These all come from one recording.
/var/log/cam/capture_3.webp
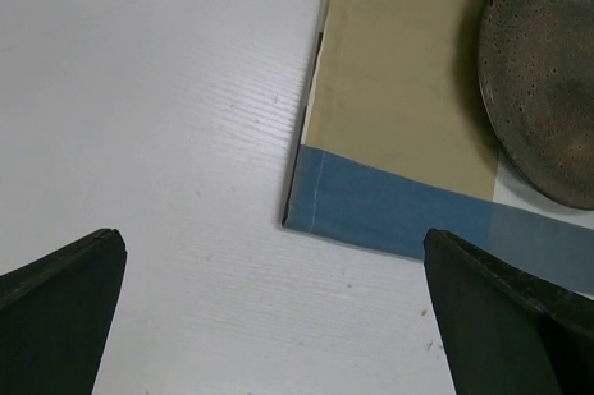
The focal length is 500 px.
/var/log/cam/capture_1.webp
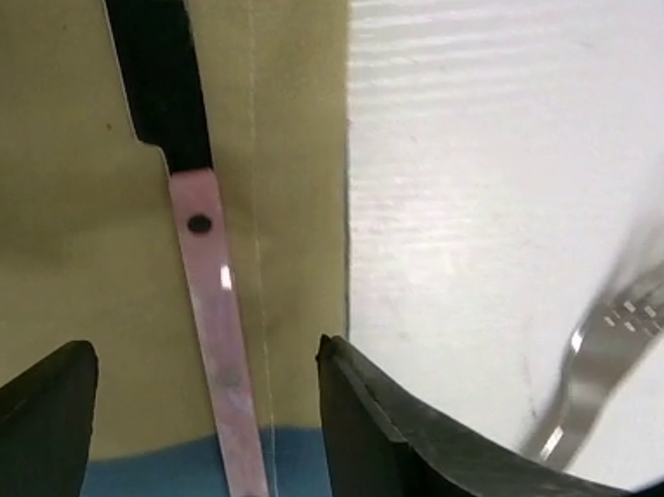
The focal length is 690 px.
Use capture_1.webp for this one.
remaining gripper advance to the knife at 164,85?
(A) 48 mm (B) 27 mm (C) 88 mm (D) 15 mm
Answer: A
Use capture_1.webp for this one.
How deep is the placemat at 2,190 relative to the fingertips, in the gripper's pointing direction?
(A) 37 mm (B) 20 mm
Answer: A
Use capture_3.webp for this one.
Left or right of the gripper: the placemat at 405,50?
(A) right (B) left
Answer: A
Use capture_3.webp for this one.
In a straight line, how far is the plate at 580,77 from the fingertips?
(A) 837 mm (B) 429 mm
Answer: B
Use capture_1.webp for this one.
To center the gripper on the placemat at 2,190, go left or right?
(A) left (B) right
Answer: A
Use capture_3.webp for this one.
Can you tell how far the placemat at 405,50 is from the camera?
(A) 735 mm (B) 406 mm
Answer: B
